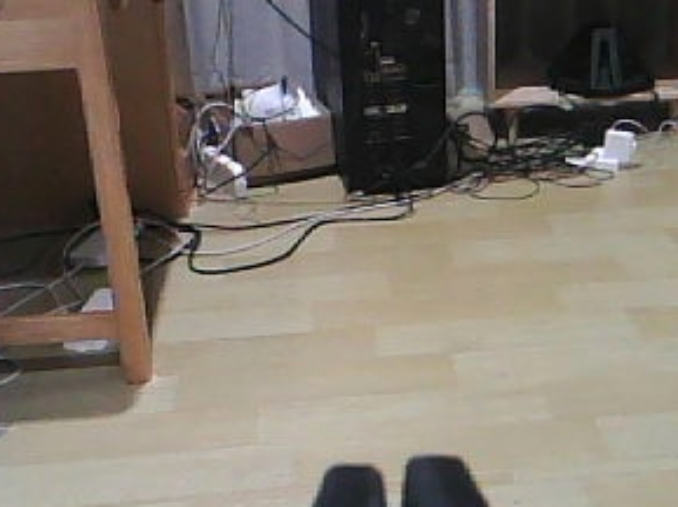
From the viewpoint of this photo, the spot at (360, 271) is 239.2 centimetres away.
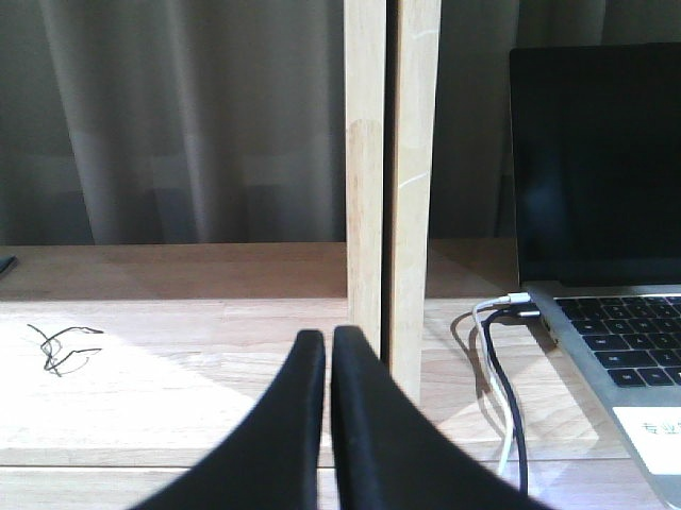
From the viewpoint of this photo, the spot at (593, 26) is 56.9 centimetres away.
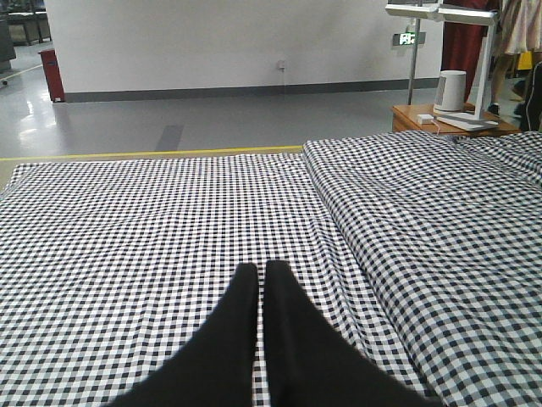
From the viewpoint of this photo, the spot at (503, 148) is 134.7 centimetres away.
